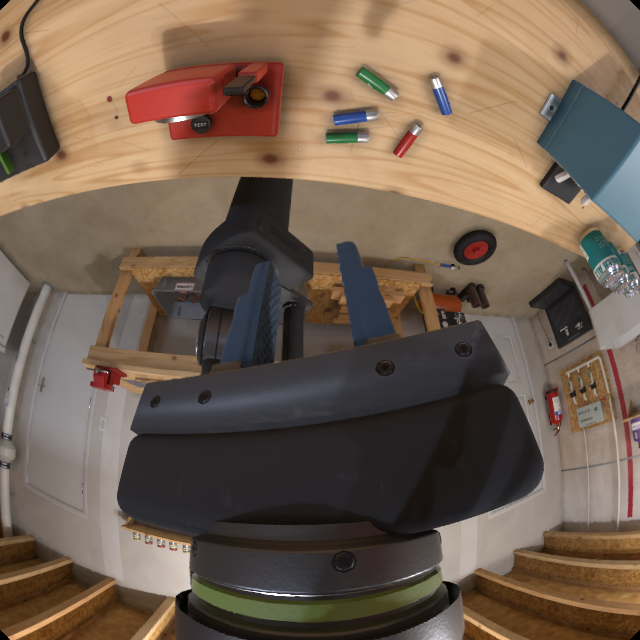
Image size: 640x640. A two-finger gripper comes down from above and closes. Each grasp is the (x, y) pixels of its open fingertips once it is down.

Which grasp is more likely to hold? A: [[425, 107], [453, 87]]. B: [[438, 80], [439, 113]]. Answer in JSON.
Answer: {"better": "A", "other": "too_narrow"}

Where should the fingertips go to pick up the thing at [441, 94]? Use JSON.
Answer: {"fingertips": [[425, 98], [452, 90]]}

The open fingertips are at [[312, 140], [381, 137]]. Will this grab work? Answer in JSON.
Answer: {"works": true}

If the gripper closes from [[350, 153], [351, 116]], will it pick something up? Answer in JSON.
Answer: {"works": false, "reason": "blocked"}

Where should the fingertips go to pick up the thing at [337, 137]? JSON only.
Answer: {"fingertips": [[321, 139], [373, 133]]}

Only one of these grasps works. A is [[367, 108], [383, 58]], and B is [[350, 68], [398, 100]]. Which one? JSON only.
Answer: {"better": "B", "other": "blocked"}

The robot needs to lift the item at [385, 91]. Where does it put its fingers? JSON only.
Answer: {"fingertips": [[366, 94], [387, 71]]}

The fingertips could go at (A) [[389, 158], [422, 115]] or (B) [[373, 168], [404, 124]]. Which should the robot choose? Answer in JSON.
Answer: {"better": "A", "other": "slips"}

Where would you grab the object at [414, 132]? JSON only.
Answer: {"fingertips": [[394, 131], [417, 144]]}

